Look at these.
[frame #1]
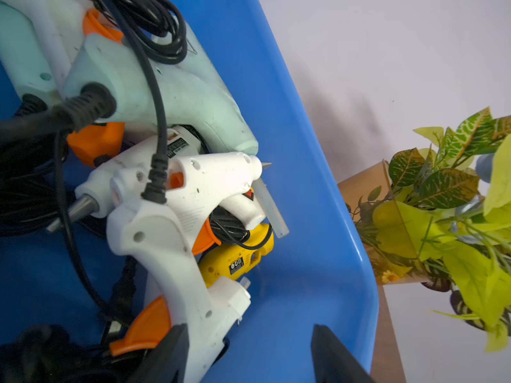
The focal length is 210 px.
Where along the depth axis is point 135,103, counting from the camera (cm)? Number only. 10.7
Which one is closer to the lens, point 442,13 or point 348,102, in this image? point 442,13
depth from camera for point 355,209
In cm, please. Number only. 29.2
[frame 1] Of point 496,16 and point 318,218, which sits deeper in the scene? point 496,16
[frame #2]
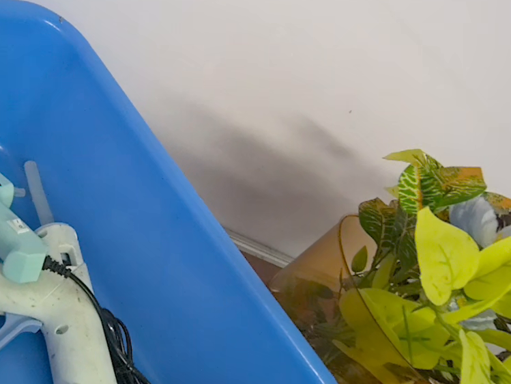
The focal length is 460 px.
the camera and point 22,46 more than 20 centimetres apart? yes
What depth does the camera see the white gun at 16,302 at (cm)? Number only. 28.9
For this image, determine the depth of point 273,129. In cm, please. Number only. 51.3
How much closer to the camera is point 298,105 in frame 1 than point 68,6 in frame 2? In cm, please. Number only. 12.7
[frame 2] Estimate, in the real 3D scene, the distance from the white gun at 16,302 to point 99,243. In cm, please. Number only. 9.5
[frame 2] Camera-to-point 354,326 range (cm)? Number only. 37.6
